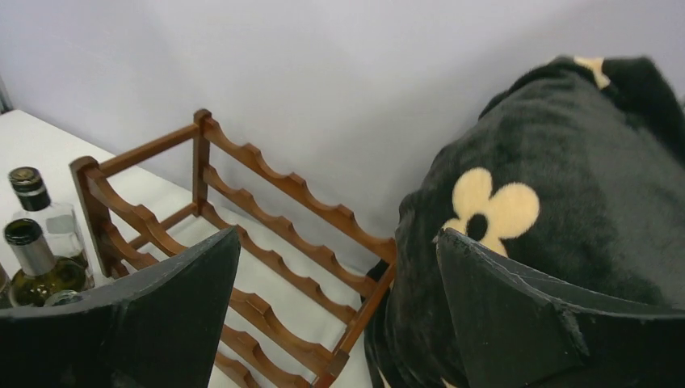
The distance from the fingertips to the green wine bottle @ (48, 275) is 16.5 inches.
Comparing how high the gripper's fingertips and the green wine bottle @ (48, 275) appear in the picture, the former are higher.
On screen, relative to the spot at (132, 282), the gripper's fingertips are higher.
